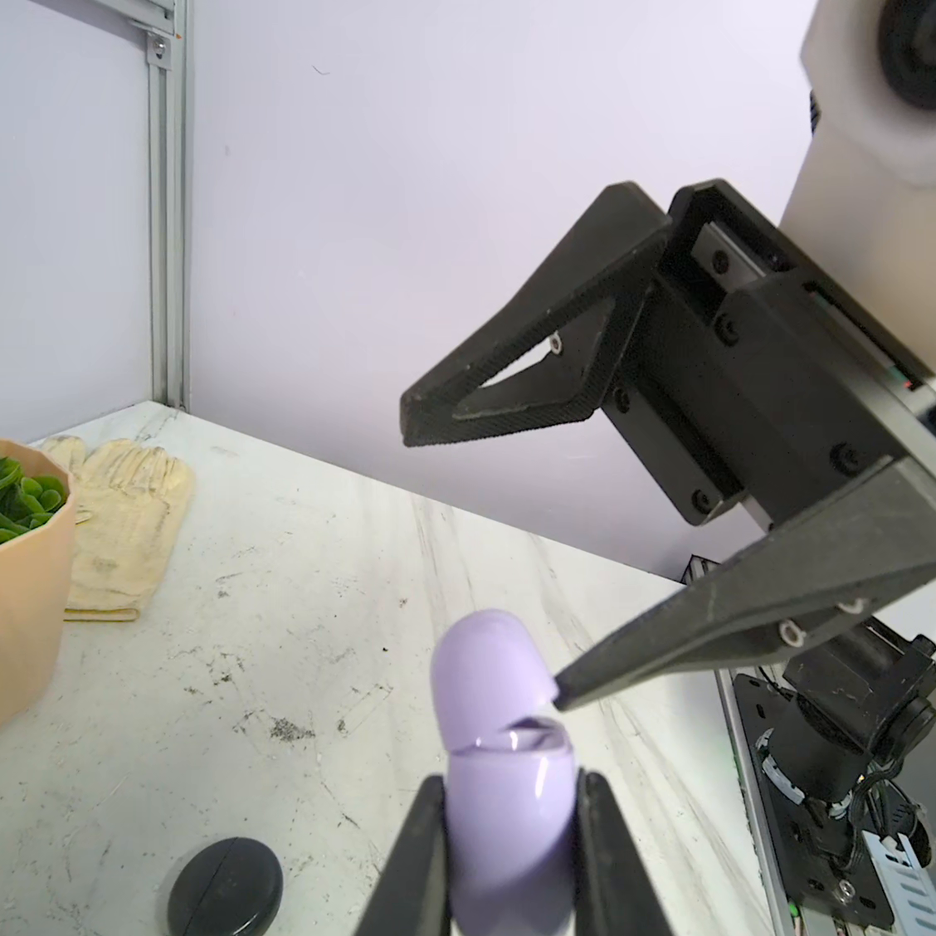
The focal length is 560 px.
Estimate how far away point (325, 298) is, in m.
0.682
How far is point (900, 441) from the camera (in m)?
0.113
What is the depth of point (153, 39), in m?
0.581
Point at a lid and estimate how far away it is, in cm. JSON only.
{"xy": [494, 686], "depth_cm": 9.2}
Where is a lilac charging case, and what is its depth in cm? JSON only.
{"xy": [511, 755], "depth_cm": 8.3}
